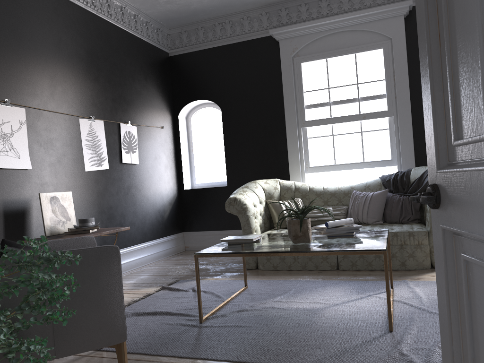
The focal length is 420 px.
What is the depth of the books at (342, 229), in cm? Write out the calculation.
Edges: (316, 230), (361, 226)
Physical size ≈ 39.9 cm
Size in pixels = √((361 - 316)² + (230 - 226)²) = 45 px
Depth = focal length × physical size / size in pixels = 420 × 39.9 / 45 = 372.4 cm
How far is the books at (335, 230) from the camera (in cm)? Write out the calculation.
Edges: (315, 230), (361, 226)
Physical size ≈ 40.3 cm
Size in pixels = √((361 - 315)² + (230 - 226)²) = 46 px
Depth = focal length × physical size / size in pixels = 420 × 40.3 / 46 = 368.0 cm
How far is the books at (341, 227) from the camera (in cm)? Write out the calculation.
Edges: (325, 228), (361, 227)
Physical size ≈ 31.8 cm
Size in pixels = √((361 - 325)² + (228 - 227)²) = 36 px
Depth = focal length × physical size / size in pixels = 420 × 31.8 / 36 = 371.0 cm
